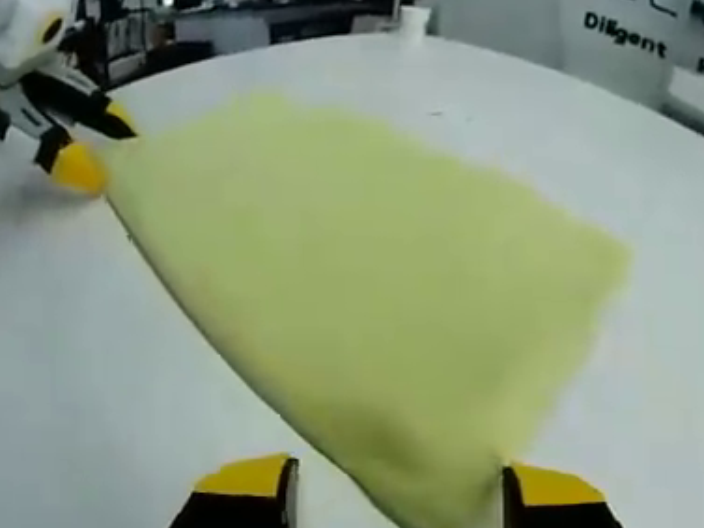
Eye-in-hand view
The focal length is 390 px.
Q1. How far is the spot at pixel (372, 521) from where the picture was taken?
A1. I'd estimate 103 mm.

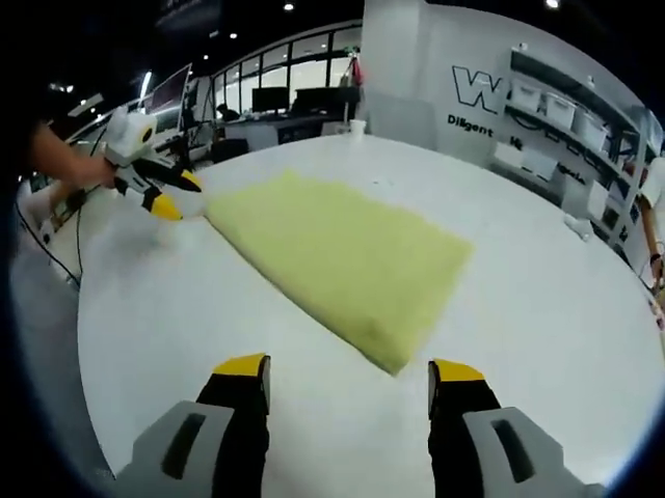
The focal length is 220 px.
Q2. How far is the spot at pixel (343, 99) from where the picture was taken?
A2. I'd estimate 2042 mm.

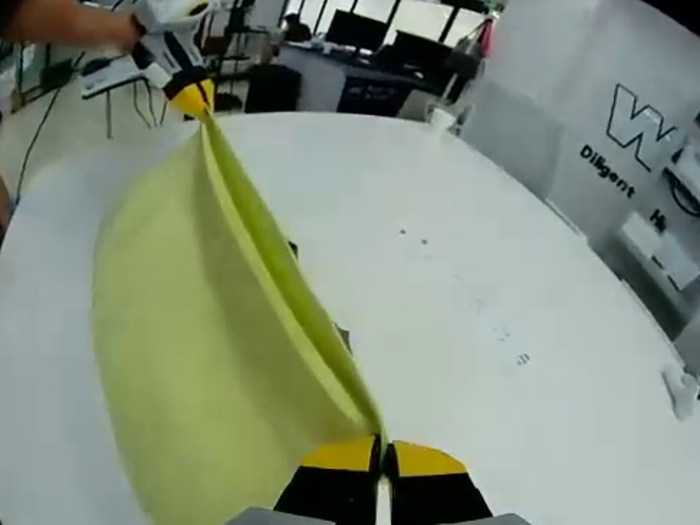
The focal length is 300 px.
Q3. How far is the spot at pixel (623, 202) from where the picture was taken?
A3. I'd estimate 1545 mm.

